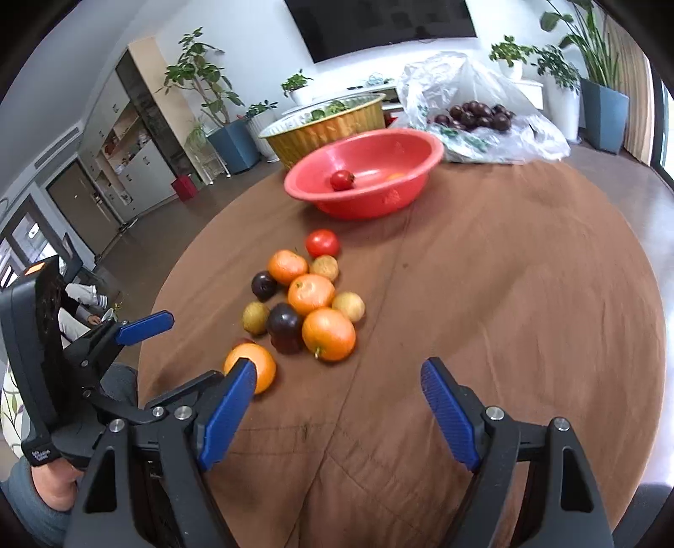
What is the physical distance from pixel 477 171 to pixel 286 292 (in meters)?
0.289

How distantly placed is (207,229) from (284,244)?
9.43 inches

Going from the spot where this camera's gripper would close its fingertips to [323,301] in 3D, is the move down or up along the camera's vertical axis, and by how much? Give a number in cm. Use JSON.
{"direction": "up", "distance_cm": 3.0}

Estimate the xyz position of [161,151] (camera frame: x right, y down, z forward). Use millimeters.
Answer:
(-2256, -1796, 2345)

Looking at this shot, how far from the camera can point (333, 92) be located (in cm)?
172.5

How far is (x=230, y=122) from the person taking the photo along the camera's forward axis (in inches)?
78.50

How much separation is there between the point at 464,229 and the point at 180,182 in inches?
125.89

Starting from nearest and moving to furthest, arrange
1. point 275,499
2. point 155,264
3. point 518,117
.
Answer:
point 275,499 → point 518,117 → point 155,264

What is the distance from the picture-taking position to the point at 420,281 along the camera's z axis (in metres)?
0.205

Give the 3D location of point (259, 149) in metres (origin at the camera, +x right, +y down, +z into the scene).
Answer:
(-0.742, -1.348, 2.076)

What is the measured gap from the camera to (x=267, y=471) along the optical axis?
141 mm

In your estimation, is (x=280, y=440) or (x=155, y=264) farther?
(x=155, y=264)

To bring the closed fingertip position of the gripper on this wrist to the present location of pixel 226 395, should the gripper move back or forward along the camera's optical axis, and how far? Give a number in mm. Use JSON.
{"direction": "back", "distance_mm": 46}

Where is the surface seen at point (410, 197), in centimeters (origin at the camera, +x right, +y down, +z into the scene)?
(7.8, -10.2, 25.5)

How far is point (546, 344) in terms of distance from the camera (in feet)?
0.435

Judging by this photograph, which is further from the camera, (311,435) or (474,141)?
(474,141)

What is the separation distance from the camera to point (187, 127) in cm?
212.6

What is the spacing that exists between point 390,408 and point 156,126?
3.595 metres

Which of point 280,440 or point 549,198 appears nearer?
point 280,440

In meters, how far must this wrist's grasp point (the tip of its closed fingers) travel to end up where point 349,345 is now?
0.041

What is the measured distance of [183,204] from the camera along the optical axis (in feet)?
8.416

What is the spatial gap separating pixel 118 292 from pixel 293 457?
2.625 m

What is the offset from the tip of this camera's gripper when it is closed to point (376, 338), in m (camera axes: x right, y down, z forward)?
(0.027, -0.003, 0.056)

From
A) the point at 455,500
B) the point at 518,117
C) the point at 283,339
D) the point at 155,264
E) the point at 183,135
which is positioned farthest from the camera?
the point at 183,135

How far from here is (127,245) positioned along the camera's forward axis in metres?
2.701

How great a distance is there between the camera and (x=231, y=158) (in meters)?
2.178

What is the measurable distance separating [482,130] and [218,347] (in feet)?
1.407
